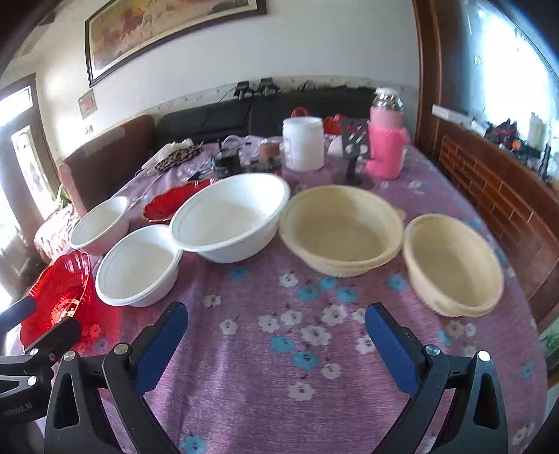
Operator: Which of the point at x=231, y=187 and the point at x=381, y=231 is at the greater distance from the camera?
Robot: The more distant is the point at x=231, y=187.
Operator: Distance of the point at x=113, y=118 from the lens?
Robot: Somewhere near 1.467 metres.
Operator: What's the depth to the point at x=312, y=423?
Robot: Approximately 0.125 metres.
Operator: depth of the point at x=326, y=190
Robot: 0.289 metres.
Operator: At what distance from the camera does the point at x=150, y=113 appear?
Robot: It's roughly 1.477 metres from the lens.
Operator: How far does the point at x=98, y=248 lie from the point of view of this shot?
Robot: 0.273 metres from the camera.
